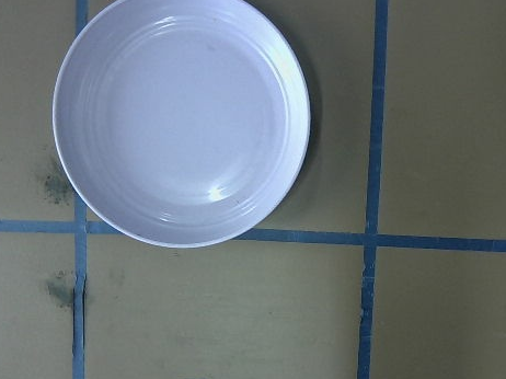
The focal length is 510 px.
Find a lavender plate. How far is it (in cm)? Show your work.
Location: (181, 113)
Endpoints: (52, 115), (310, 115)
Size in the image = 310 - 52 = 258 px
True size: about 20.0 cm
Distance = focal length * true size / size in the image = 510 * 20.0 / 258 = 39.5 cm
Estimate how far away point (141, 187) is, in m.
0.413
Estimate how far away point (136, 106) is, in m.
0.409
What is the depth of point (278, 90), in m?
0.402
